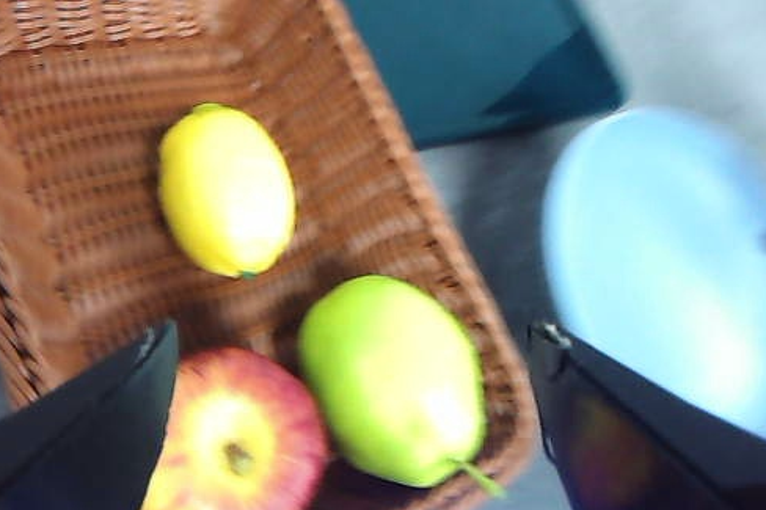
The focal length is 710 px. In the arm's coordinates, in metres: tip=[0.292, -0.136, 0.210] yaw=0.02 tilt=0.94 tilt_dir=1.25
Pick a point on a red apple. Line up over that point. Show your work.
Red apple: at (234, 459)
Spot straight below the gripper: (154, 483)
Error right in the image ≈ 0.014 m
Error up in the image ≈ 0.000 m
Image right, in the arm's axes = (cos(yaw), sin(yaw)) = (cos(0.02), sin(0.02)) = (1.000, 0.020)
Image up, in the arm's axes = (-sin(yaw), cos(yaw)) = (-0.020, 1.000)
Move = error right × image right + error up × image up = 0.014 × (1.000, 0.020) + 0.000 × (-0.020, 1.000) = (0.014, 0.000) m
Goal = tip + move = (0.292, -0.136) + (0.014, 0.000) = (0.306, -0.136) m
Length of the move = √(0.014² + 0.000²) = 0.014 m
Lined up before moving (within 0.02 m)? 0.014 < 0.02, so yes
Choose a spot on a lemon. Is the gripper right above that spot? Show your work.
Lemon: at (226, 192)
Spot straight below the gripper: (154, 483)
Error right in the image ≈ 0.004 m
Error up in the image ≈ 0.105 m
Image right, in the arm's axes = (cos(yaw), sin(yaw)) = (cos(0.02), sin(0.02)) = (1.000, 0.020)
Image up, in the arm's axes = (-sin(yaw), cos(yaw)) = (-0.020, 1.000)
Move = error right × image right + error up × image up = 0.004 × (1.000, 0.020) + 0.105 × (-0.020, 1.000) = (0.002, 0.105) m
Goal = tip + move = (0.292, -0.136) + (0.002, 0.105) = (0.294, -0.031) m
Length of the move = √(0.002² + 0.105²) = 0.105 m
Lined up (within 0.02 m)? 0.105 ≥ 0.02, so no
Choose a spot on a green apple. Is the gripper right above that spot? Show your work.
Green apple: at (394, 375)
Spot straight below the gripper: (154, 483)
Error right in the image ≈ 0.073 m
Error up in the image ≈ 0.033 m
Image right, in the arm's axes = (cos(yaw), sin(yaw)) = (cos(0.02), sin(0.02)) = (1.000, 0.020)
Image up, in the arm's axes = (-sin(yaw), cos(yaw)) = (-0.020, 1.000)
Move = error right × image right + error up × image up = 0.073 × (1.000, 0.020) + 0.033 × (-0.020, 1.000) = (0.072, 0.034) m
Goal = tip + move = (0.292, -0.136) + (0.072, 0.034) = (0.364, -0.102) m
Length of the move = √(0.072² + 0.034²) = 0.080 m
Lined up (within 0.02 m)? 0.080 ≥ 0.02, so no
